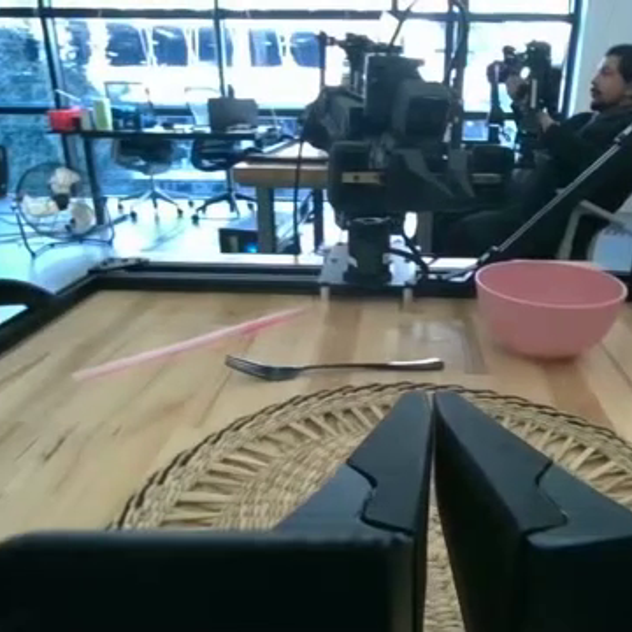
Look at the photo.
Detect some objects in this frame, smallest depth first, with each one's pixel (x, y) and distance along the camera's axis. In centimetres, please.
1. pink bowl: [532, 308]; 53.3 cm
2. metal fork: [267, 373]; 54.1 cm
3. computer monitor: [225, 113]; 363.8 cm
4. red box: [65, 120]; 366.1 cm
5. black office chair: [206, 155]; 368.2 cm
6. black fan: [51, 199]; 374.0 cm
7. black office chair: [148, 157]; 381.0 cm

